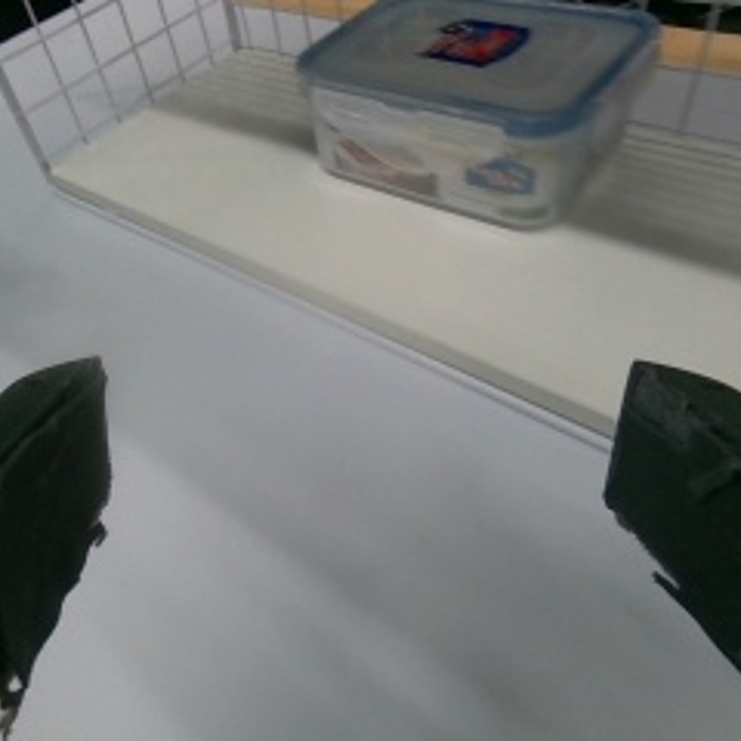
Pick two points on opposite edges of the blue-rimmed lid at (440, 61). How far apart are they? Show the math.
Actual span ≈ 12.5 cm
Opposite edges: (307, 51), (618, 75)
Span in the image = √((618 - 307)² + (75 - 51)²) = 312 px
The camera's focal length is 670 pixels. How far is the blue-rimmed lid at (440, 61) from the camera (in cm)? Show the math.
Depth = focal length · actual span / span in the image = 670 · 12.5 / 312 = 26.8 cm
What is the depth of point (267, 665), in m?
0.18
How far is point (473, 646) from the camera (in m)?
0.17
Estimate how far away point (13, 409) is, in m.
0.08
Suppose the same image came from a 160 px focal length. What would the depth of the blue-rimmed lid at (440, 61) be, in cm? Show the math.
Depth = focal length · actual span / span in the image = 160 · 12.5 / 312 = 6.4 cm
